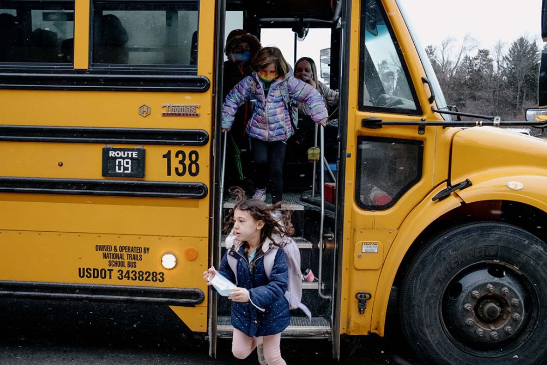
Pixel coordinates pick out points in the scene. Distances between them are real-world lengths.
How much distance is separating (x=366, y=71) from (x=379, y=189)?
2.28 ft

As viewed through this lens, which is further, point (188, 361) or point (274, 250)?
point (188, 361)

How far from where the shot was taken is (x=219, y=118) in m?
3.34

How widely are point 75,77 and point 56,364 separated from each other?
5.91 feet

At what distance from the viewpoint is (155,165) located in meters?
3.40

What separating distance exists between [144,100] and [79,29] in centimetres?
56

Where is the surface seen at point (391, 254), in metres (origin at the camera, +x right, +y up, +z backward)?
(0.69, -0.42, -3.37)

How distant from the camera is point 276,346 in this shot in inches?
116

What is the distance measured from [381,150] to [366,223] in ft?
1.43

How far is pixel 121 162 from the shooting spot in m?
3.39

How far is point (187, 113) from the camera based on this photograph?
3347mm

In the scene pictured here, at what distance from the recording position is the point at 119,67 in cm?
338

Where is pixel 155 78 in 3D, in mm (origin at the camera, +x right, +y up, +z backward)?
(-685, 605, -3347)

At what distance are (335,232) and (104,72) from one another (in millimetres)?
1647

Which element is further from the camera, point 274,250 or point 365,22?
point 365,22

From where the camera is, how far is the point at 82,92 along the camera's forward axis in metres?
3.37

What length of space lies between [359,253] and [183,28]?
1672 millimetres

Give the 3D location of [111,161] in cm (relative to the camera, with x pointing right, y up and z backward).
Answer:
(-96, 12, -340)

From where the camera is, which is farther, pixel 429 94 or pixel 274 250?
pixel 429 94

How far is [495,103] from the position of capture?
377cm

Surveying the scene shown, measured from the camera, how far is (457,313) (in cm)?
339
